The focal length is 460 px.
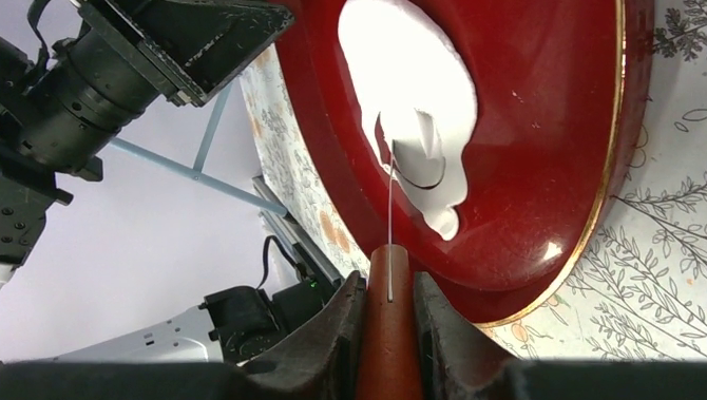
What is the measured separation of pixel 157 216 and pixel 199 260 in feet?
0.38

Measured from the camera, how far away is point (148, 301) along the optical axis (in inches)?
32.89

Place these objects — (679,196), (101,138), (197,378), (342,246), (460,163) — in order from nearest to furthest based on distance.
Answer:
(197,378) < (679,196) < (460,163) < (101,138) < (342,246)

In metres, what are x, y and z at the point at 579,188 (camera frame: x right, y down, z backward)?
(0.088, -0.005, -0.170)

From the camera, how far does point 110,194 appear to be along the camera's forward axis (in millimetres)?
736

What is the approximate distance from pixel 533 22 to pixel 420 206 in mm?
140

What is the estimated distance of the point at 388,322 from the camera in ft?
0.38

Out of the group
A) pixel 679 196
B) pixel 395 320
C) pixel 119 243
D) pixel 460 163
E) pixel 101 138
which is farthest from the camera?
pixel 119 243

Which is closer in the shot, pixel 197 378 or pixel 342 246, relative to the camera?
pixel 197 378

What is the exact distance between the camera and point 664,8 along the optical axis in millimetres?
127

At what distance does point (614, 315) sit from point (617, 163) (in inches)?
2.99

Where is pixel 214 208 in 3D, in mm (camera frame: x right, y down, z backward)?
(-241, 16, -826)

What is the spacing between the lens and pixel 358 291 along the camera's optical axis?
4.91 inches

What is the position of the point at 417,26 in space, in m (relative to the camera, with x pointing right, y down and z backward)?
(0.030, -0.080, -0.214)

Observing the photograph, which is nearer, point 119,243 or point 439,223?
point 439,223

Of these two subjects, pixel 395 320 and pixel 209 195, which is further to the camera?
pixel 209 195

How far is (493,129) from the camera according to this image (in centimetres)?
20.5

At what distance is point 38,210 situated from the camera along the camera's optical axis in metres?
0.34

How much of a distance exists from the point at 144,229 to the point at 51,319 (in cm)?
20.4

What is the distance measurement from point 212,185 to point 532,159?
49.2cm

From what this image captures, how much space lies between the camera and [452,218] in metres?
0.26

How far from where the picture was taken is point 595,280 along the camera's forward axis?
181 mm

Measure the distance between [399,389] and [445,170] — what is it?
0.17 metres
